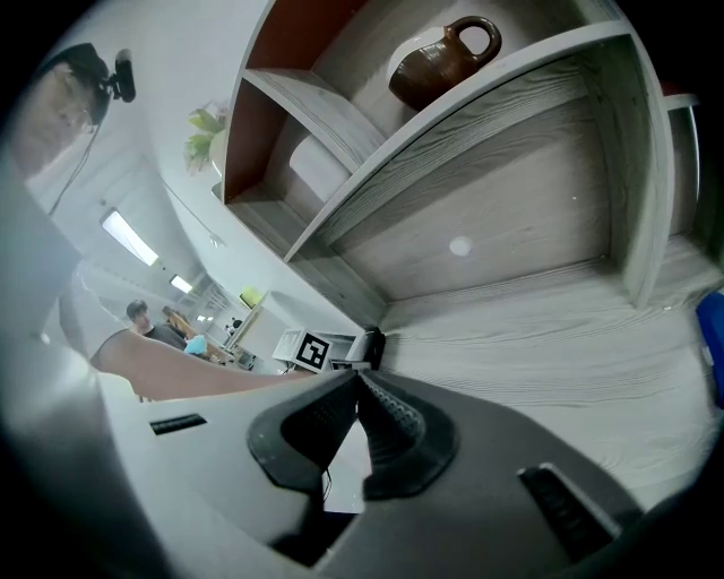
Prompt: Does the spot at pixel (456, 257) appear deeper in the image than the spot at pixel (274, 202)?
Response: Nope.

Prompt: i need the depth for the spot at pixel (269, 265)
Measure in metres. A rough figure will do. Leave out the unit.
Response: 1.01

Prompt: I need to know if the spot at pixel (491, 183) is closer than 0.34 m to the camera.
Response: Yep.

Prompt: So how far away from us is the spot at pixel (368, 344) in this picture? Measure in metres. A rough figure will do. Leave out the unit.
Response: 0.42

